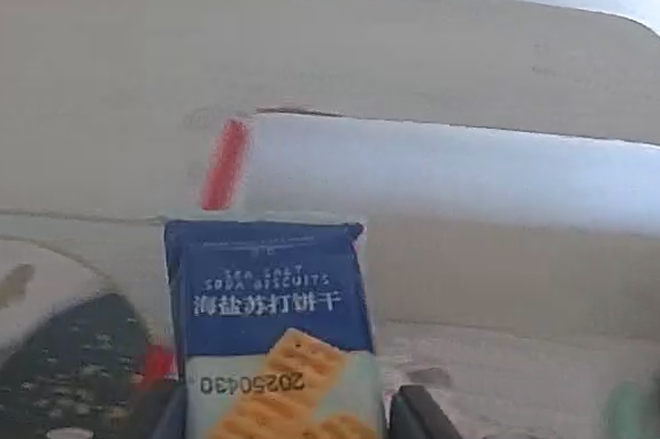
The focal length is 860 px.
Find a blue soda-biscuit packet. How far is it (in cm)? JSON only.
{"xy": [269, 316], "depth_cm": 16.2}
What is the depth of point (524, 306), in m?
0.375
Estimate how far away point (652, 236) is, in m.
0.341
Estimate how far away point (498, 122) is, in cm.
52.2
